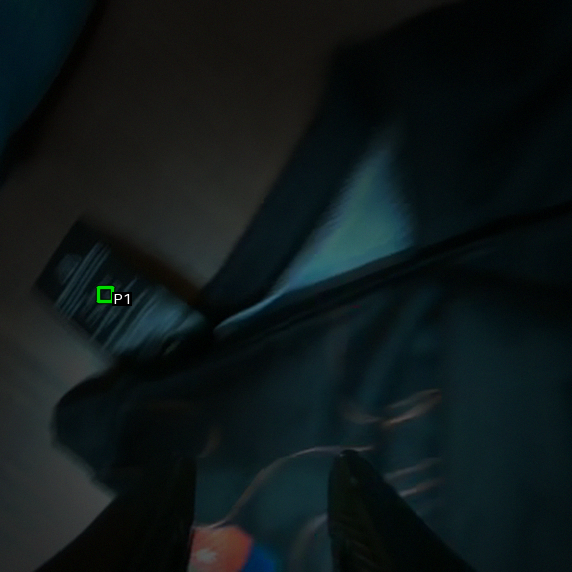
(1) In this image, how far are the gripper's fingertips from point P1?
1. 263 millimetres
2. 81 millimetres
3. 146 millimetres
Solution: 2
